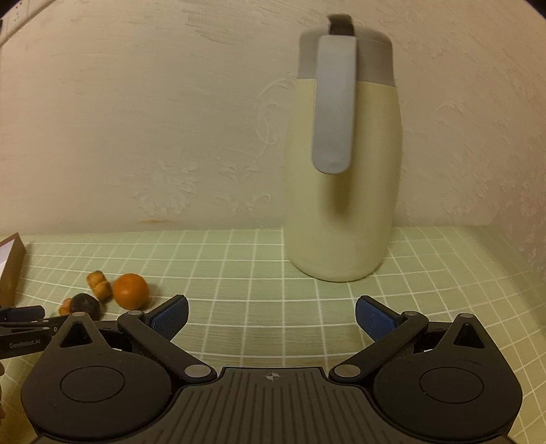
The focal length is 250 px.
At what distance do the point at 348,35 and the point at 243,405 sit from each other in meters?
0.244

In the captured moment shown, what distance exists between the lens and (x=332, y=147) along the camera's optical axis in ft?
0.540

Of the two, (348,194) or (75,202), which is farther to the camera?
(75,202)

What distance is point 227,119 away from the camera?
0.328 m

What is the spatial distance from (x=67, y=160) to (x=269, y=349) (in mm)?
471

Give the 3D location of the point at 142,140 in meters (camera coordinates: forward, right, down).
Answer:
(0.342, -0.199, -0.151)

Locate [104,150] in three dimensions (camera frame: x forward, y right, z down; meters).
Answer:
(0.348, -0.279, -0.146)

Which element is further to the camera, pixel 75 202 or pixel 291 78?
pixel 75 202

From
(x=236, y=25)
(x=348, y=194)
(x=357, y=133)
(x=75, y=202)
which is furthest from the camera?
(x=75, y=202)

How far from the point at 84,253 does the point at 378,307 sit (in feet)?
1.455

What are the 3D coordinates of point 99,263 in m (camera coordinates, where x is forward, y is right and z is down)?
(0.334, -0.266, 0.040)

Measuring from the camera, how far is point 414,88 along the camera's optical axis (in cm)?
28.2

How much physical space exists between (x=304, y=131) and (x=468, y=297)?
28.2 cm

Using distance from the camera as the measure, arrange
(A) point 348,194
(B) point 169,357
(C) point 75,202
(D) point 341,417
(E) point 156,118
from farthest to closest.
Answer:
(C) point 75,202 > (E) point 156,118 > (A) point 348,194 > (B) point 169,357 > (D) point 341,417

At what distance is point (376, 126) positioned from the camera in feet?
0.630

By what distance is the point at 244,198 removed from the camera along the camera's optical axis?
1.290 ft

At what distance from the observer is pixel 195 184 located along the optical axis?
383mm

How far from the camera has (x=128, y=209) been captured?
40.8 centimetres

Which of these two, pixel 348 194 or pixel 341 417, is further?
pixel 348 194

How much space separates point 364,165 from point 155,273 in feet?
0.923

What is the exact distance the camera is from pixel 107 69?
27.2 cm

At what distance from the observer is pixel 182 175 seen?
14.76 inches

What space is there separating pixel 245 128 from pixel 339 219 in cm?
19.3
